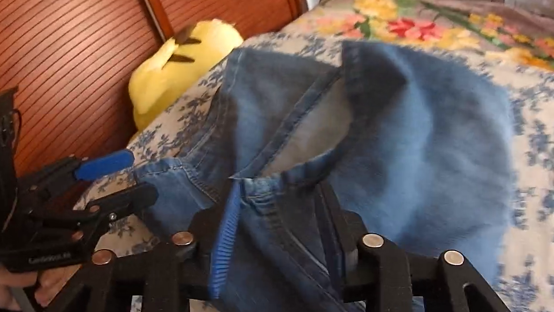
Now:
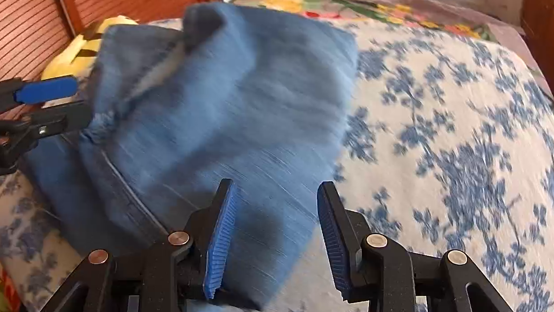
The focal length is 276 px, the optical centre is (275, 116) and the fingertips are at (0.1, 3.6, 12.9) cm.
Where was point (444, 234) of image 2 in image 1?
out of view
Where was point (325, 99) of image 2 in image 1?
[499, 171]
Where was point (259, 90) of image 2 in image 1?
[445, 161]
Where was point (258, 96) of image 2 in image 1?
[445, 169]
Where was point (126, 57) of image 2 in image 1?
[264, 91]
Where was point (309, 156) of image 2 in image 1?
[492, 238]
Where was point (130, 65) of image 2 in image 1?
[270, 102]
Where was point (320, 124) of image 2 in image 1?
[498, 200]
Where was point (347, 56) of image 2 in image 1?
[508, 118]
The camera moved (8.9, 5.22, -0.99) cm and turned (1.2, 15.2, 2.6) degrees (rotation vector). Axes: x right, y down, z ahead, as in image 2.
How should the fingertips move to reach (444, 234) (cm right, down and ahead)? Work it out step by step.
Match in image 1: out of view, so can't triangulate
Estimated depth ≈ 14.1 cm
Right of the camera ≈ 10.9 cm
Down from the camera ≈ 7.6 cm
From the fingertips = (right, down, depth) − fingertips = (10.9, 7.6, 14.1) − (0.1, 3.6, 12.9) = (10.8, 4.0, 1.2) cm
Would closing now pinch that exact spot? no
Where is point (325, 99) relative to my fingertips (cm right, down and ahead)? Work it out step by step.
Match in image 1: (499, 171)
Lens distortion: too large to triangulate
Estimated depth ≈ 20.5 cm
Right of the camera = (x − centre x) × depth / focal length = (325 − 275) × 20.5 / 276 = 3.7 cm
Down from the camera = (y − centre y) × depth / focal length = (99 − 116) × 20.5 / 276 = -1.3 cm
From the fingertips = (right, down, depth) − fingertips = (3.7, -1.3, 20.5) − (0.1, 3.6, 12.9) = (3.6, -4.9, 7.6) cm
Would closing now pinch that exact spot? no
